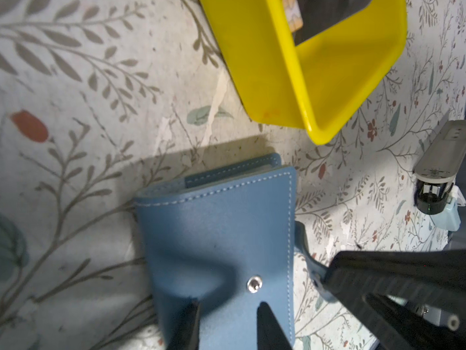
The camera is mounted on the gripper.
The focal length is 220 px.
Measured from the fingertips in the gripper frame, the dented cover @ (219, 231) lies 0.1 inches to the left, 1.4 inches up and 0.3 inches forward.
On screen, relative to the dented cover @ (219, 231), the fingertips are lower.
